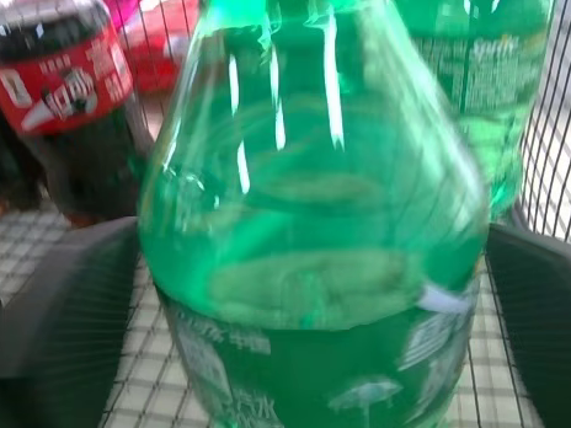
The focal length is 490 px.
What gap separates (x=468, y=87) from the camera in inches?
7.22

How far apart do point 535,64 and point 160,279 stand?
17.3 centimetres

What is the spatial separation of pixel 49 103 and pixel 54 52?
0.023 metres

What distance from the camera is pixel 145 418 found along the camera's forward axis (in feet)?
0.612

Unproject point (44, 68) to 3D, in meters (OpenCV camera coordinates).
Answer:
(-0.100, -0.061, 0.196)

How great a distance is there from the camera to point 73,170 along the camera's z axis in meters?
0.233

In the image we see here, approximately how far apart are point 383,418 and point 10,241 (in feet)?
0.905

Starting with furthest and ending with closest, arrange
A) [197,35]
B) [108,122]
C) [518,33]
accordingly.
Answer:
1. [108,122]
2. [518,33]
3. [197,35]

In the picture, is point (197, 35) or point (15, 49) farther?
point (15, 49)

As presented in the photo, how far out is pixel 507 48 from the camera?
177mm

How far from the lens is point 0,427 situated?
5.6 centimetres

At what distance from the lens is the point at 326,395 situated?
0.078 m

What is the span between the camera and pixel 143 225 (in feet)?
0.275

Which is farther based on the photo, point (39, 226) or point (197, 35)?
point (39, 226)

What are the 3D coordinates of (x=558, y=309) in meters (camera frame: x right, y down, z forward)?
(0.040, 0.014, 0.073)

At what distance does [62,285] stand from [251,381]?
0.110 ft

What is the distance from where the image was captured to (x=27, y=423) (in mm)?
59

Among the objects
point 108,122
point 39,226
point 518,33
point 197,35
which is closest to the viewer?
point 197,35

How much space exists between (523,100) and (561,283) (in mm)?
145

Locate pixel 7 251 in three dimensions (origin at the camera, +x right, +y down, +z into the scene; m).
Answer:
(-0.166, 0.022, 0.282)

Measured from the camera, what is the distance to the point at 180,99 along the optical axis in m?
0.080

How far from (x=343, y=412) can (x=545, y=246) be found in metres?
0.042

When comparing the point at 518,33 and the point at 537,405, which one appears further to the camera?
the point at 518,33
